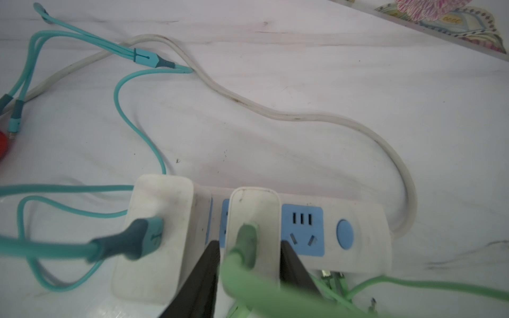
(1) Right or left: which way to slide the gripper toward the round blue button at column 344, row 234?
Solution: right
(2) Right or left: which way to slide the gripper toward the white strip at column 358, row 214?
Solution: right
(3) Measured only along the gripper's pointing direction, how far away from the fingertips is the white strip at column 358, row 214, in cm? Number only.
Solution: 4.6
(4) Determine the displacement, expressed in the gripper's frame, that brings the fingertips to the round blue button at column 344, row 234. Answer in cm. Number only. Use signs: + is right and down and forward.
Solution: [7.4, 2.8, 3.5]
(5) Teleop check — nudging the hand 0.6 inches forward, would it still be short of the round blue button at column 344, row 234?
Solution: Yes.
